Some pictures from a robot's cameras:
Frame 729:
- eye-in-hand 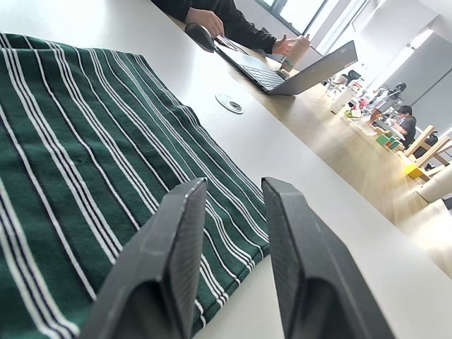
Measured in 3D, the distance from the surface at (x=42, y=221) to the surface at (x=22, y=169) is 0.039 m.
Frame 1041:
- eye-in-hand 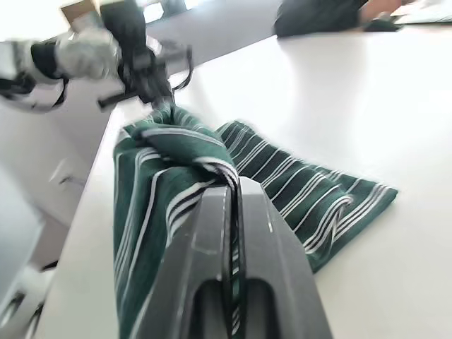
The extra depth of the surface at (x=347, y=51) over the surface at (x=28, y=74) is 0.142 m.
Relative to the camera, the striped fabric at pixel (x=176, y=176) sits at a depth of 0.109 m.
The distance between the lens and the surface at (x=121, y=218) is 0.141 m.
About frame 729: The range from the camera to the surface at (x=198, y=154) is 0.246 m.
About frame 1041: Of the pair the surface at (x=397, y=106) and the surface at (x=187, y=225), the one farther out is the surface at (x=397, y=106).
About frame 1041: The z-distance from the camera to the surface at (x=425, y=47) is 0.391 m.
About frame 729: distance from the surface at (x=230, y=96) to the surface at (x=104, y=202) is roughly 0.364 m
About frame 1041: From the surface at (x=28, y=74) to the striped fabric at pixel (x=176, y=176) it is 0.427 m.
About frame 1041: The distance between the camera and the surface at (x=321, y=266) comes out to 0.153 m.
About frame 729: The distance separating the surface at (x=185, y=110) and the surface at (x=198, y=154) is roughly 0.078 m.
